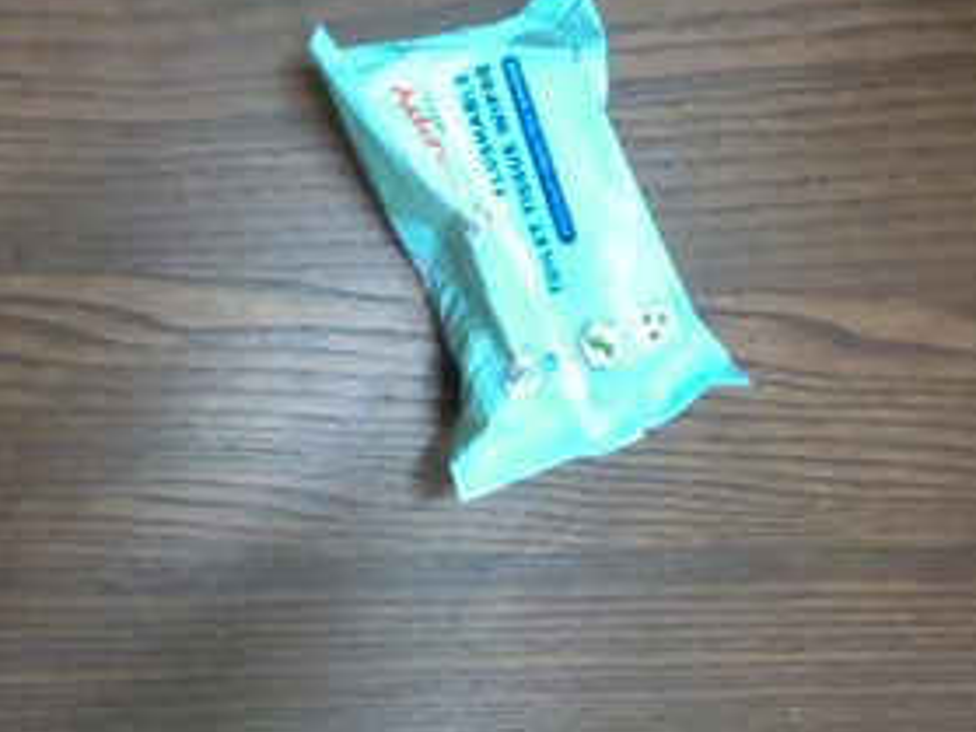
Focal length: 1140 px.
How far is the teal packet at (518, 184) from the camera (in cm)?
29.1
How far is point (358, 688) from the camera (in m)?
0.293
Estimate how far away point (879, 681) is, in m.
0.328
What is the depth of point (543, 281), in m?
0.284
